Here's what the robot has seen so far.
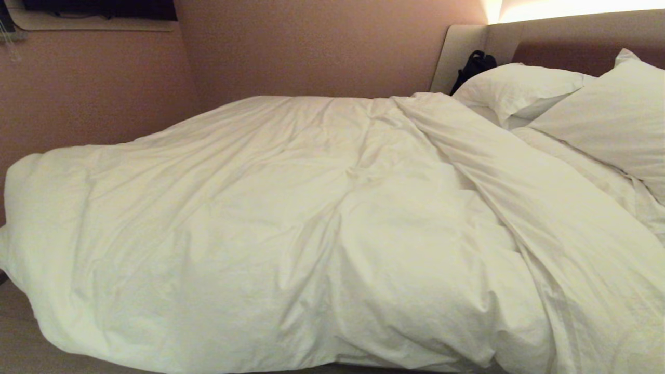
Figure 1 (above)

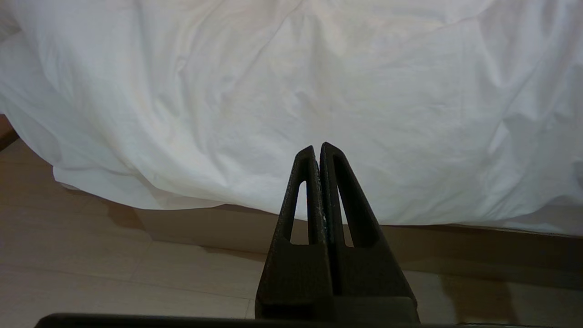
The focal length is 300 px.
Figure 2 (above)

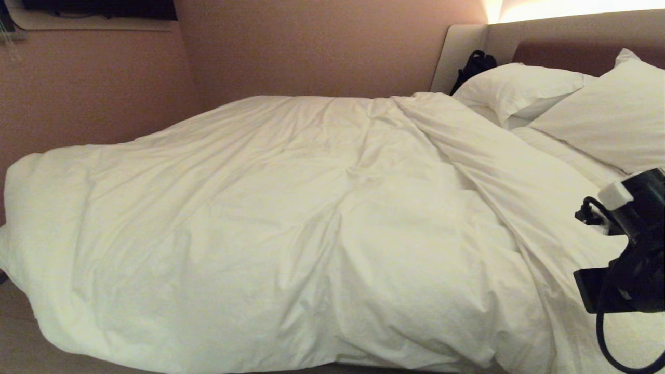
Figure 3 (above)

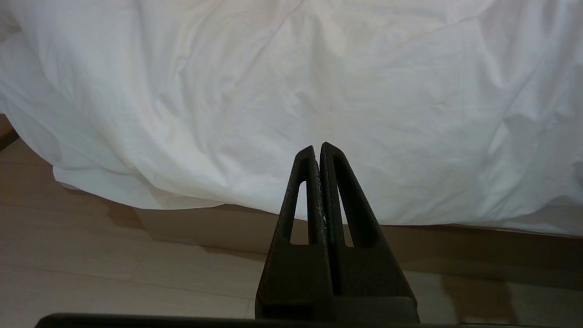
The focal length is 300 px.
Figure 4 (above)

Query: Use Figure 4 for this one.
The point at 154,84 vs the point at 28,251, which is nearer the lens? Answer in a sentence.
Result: Looking at the point at 154,84 and the point at 28,251, what sits nearer the lens is the point at 154,84.
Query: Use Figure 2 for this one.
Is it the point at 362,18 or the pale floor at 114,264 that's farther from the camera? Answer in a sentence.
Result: Of the point at 362,18 and the pale floor at 114,264, the one farther from the camera is the pale floor at 114,264.
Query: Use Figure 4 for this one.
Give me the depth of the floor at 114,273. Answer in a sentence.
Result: From the lens, the floor at 114,273 is about 80.9 centimetres away.
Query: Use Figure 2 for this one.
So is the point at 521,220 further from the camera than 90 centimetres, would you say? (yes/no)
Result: No
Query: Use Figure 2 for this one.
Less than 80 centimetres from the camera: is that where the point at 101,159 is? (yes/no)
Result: Yes
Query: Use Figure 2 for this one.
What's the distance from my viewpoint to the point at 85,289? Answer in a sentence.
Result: The camera is separated from the point at 85,289 by 78.4 centimetres.
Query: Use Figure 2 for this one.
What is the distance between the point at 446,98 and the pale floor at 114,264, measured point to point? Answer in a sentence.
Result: The estimated distance from the pale floor at 114,264 to the point at 446,98 is 90.7 centimetres.
